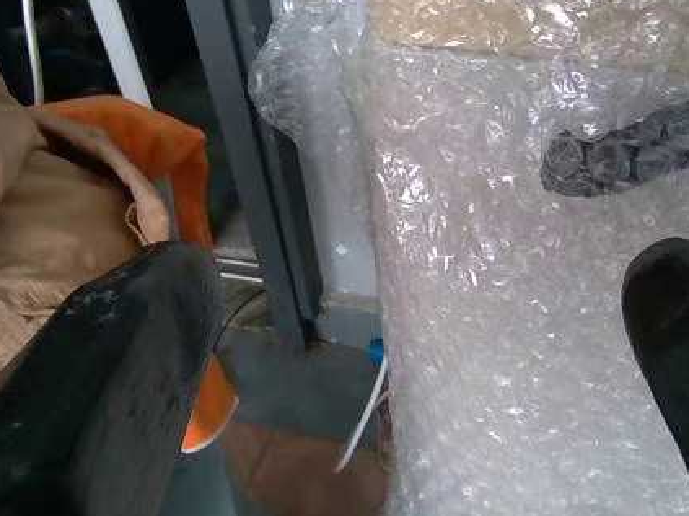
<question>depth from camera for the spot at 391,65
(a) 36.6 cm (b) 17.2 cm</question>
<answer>(b)</answer>
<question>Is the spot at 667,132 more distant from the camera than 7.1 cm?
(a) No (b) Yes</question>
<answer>(b)</answer>
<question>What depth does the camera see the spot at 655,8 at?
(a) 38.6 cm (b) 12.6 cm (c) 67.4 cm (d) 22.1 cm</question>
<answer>(b)</answer>
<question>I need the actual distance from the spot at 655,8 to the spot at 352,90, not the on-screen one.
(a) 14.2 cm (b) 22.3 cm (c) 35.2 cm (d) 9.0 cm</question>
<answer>(d)</answer>
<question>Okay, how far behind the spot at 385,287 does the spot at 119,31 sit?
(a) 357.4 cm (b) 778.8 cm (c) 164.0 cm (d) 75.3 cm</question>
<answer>(d)</answer>
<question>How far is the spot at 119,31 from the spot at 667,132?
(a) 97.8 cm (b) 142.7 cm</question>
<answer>(a)</answer>
